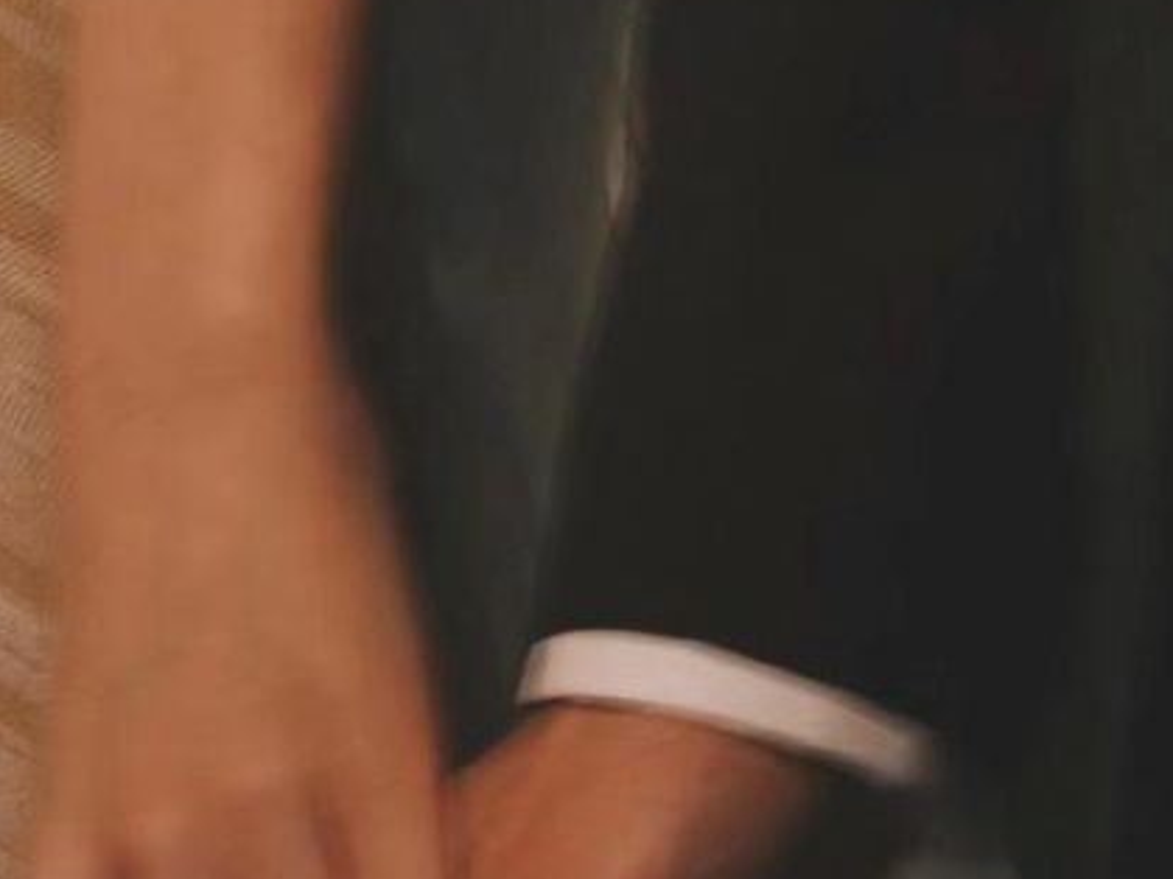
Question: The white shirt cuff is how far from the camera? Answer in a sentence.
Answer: The white shirt cuff appears at a camera distance of 0.885 m.

